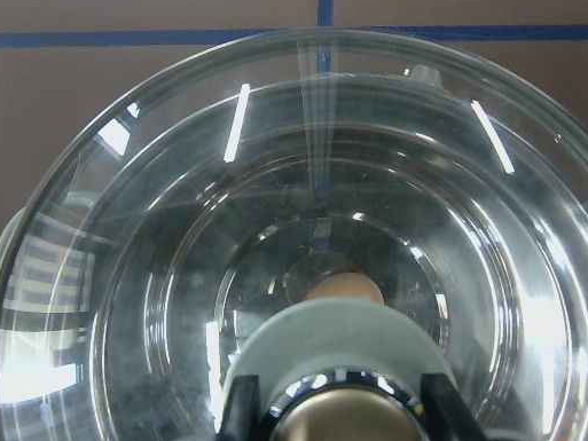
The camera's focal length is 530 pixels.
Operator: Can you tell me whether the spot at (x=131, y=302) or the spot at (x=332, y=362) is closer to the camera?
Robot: spot at (x=332, y=362)
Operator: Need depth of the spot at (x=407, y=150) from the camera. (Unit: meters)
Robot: 0.24
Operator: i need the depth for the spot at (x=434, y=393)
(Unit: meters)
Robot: 0.14
